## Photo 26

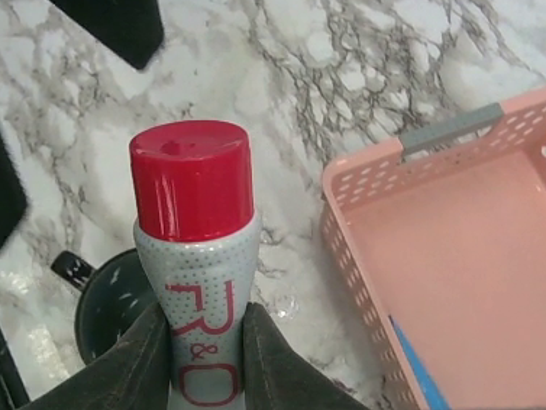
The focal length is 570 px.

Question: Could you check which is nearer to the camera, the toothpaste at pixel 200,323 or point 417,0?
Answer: Of the toothpaste at pixel 200,323 and point 417,0, the lower depth value goes to the toothpaste at pixel 200,323.

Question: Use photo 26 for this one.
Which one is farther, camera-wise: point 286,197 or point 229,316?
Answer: Of point 286,197 and point 229,316, the more distant from the viewpoint is point 286,197.

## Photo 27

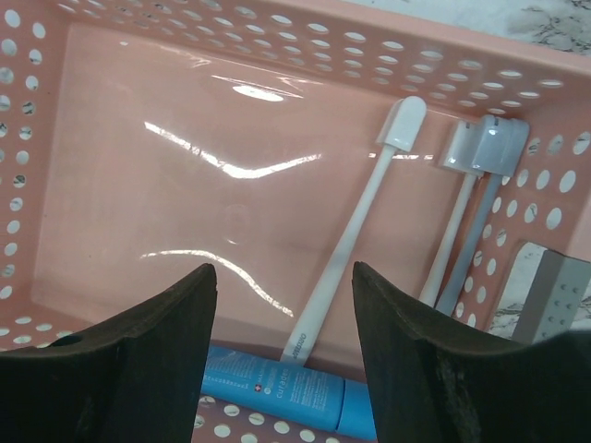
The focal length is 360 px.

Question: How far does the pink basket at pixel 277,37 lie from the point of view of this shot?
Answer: From the viewpoint of this photo, the pink basket at pixel 277,37 is 6.3 in away.

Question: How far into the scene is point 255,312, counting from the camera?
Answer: From where the picture was taken, point 255,312 is about 9.1 in away.

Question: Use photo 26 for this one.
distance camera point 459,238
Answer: The camera sees point 459,238 at a depth of 18.4 in.

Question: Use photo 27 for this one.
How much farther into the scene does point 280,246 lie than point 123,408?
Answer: Subtracting the depth of point 123,408 from that of point 280,246 gives 6.1 in.

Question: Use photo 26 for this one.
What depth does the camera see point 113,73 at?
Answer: In camera coordinates, point 113,73 has a depth of 20.0 in.

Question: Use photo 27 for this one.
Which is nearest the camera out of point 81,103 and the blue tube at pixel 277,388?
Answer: Comparing point 81,103 with the blue tube at pixel 277,388, the nearer to the camera is the blue tube at pixel 277,388.

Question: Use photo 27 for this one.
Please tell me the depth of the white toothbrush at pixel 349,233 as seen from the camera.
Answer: The camera is separated from the white toothbrush at pixel 349,233 by 8.1 in.

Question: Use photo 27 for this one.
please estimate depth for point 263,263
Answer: In camera coordinates, point 263,263 has a depth of 8.9 in.

